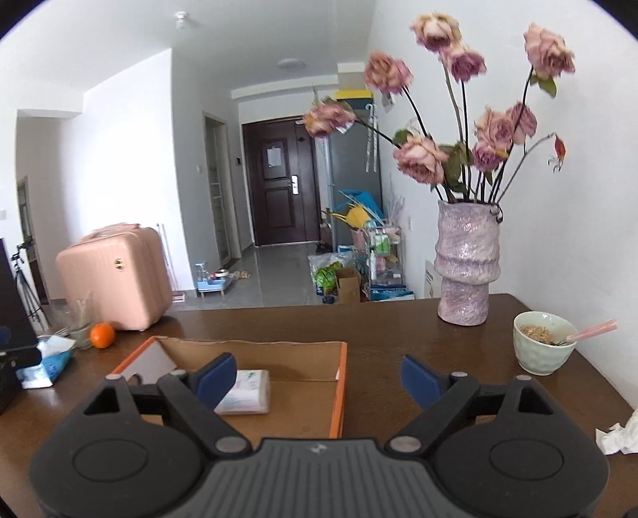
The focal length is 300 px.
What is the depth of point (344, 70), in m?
3.008
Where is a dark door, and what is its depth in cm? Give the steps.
Location: (279, 183)
Opposite edges: (248, 185), (316, 177)
Apparent span = sqrt((316 - 248)**2 + (185 - 177)**2) = 68 px
True span ~ 113.7 cm
Depth = focal length * true span / apparent span = 300 * 113.7 / 68 = 501.6 cm
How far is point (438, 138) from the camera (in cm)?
114.4
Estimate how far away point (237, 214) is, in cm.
424.2
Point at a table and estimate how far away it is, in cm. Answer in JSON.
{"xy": [379, 331], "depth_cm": 56.6}
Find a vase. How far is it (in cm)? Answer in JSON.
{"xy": [467, 263], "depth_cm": 49.3}
